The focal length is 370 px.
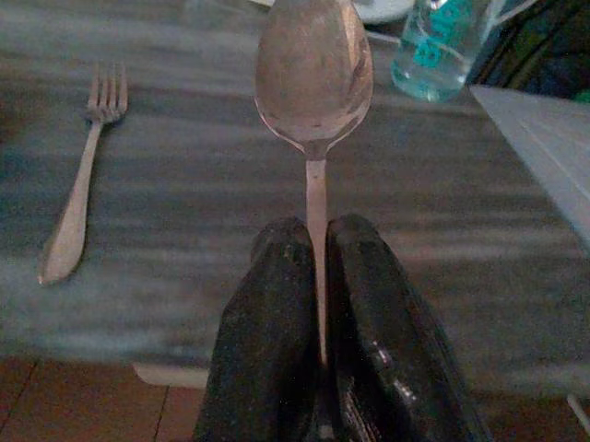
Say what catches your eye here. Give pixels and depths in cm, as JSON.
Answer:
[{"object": "spoon", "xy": [313, 77], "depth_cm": 12.1}]

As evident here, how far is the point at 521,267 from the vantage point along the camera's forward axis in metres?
0.193

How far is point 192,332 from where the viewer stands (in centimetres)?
13.9

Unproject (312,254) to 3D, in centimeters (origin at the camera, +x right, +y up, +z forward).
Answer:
(0.4, -0.8, 7.8)

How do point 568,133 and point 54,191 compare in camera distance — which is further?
point 568,133

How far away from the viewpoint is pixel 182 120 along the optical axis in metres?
0.235

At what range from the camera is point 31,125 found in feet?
0.675

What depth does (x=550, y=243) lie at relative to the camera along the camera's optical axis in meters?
0.212

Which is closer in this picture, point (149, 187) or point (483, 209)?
point (149, 187)

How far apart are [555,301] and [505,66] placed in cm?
58.9

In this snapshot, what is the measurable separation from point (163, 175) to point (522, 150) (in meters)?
0.272

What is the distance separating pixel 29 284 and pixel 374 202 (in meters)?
0.165

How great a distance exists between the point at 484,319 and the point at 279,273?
13.5cm

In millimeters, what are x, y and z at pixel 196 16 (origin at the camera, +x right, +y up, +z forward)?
(-98, 198, 372)

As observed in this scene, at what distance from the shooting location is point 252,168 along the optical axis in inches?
8.39

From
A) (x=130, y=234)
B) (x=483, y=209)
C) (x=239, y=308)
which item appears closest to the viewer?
(x=239, y=308)

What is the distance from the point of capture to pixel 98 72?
0.845 feet

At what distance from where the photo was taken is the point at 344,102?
121 millimetres
